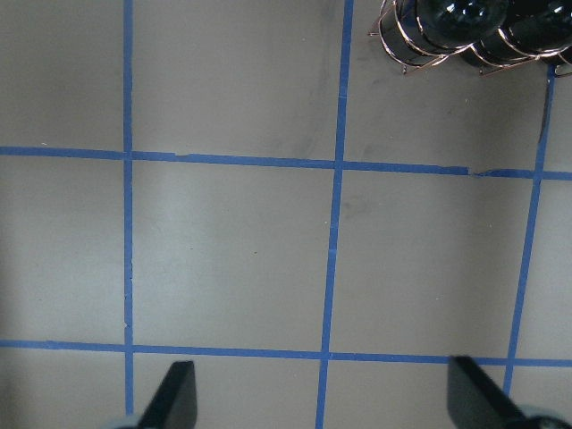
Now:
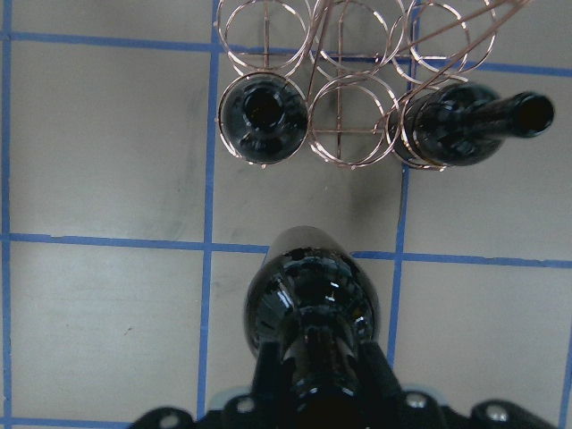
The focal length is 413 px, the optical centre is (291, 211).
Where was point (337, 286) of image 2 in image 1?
moved
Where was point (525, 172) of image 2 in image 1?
out of view
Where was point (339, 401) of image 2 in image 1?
moved
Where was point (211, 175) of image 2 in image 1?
[344, 87]
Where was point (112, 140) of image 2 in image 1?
[240, 50]
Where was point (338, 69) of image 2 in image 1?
out of view
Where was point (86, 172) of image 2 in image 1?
[212, 85]
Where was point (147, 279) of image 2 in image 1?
[274, 200]
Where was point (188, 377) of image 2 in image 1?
[314, 303]
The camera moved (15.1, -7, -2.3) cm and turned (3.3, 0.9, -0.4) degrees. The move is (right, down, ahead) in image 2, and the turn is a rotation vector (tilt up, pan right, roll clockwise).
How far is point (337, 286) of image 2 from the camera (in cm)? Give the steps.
Match in image 1: it moved, so can't triangulate
Depth ~ 19.8 cm
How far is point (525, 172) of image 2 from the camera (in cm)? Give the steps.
Match in image 1: out of view, so can't triangulate
Depth ~ 51.3 cm
